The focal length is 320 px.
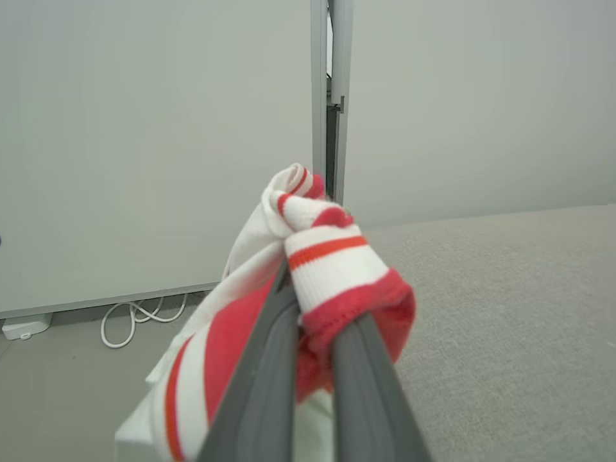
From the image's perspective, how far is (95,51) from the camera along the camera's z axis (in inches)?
20.58

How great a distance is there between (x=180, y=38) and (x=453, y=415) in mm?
652

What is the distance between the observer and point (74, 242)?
2.214 feet

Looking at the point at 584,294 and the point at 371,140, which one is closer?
the point at 584,294

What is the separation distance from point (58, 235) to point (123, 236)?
12.5 cm

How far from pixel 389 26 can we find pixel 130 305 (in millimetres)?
895

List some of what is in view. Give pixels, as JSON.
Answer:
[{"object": "striped cuff", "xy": [333, 256]}]

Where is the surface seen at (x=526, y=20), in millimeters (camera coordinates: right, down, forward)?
(467, -451, 632)

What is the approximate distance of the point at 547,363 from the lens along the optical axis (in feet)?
0.767

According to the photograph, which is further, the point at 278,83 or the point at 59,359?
the point at 59,359

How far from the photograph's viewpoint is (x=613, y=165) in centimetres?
88.4

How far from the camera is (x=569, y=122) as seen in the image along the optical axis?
2.557 ft

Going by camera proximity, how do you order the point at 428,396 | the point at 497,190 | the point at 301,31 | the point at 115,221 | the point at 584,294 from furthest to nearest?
the point at 497,190 → the point at 115,221 → the point at 301,31 → the point at 584,294 → the point at 428,396

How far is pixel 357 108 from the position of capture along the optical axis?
656 millimetres

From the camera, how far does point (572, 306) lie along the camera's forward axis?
0.926 feet

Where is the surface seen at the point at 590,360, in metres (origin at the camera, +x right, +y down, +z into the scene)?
(0.221, 0.102, 0.231)

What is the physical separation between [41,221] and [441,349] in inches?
30.32

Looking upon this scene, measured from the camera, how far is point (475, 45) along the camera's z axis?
0.639m
